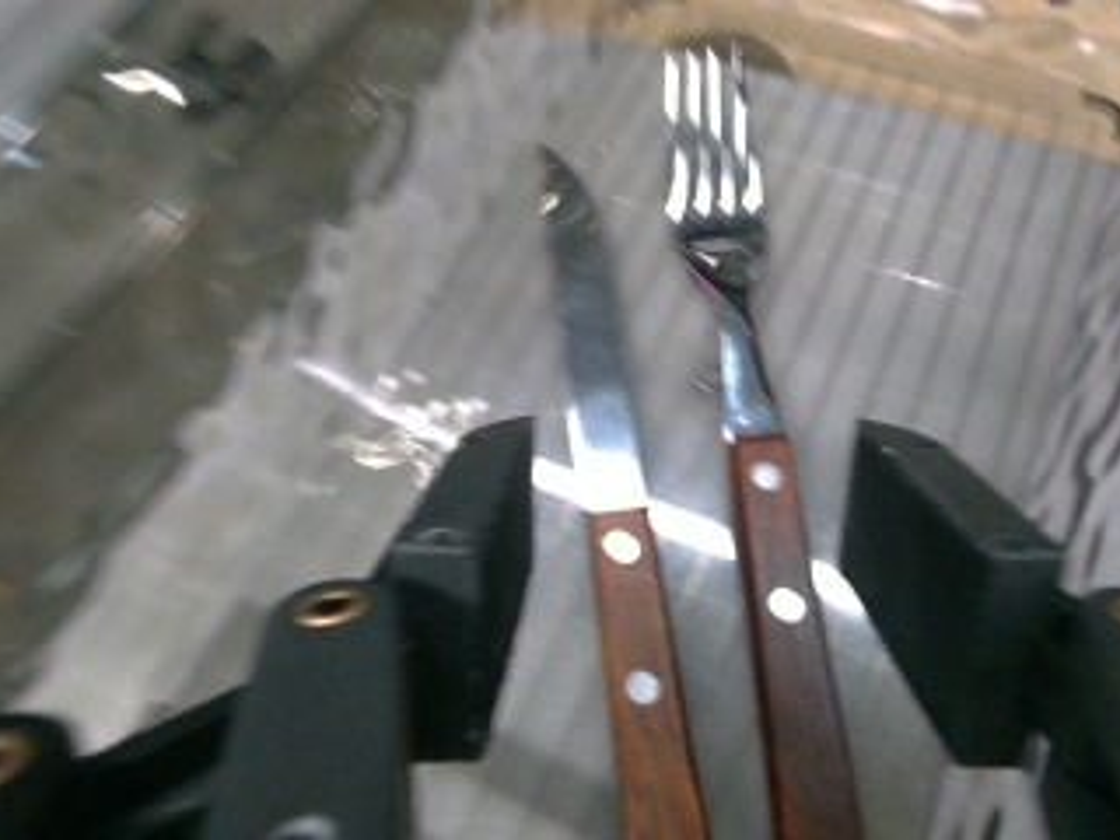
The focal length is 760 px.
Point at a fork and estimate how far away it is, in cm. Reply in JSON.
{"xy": [715, 190], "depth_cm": 20.5}
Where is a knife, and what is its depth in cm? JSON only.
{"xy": [645, 691], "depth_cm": 14.0}
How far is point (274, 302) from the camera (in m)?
0.143
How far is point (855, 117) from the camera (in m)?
0.213
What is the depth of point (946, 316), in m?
0.185
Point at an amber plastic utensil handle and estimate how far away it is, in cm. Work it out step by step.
Position in the image: (810, 764)
Edges: (753, 644), (823, 635)
Span in the image = √((823 - 753)² + (644 - 635)²) = 71 px
Actual span ≈ 1.3 cm
Depth = focal length · actual span / span in the image = 760 · 1.3 / 71 = 13.9 cm
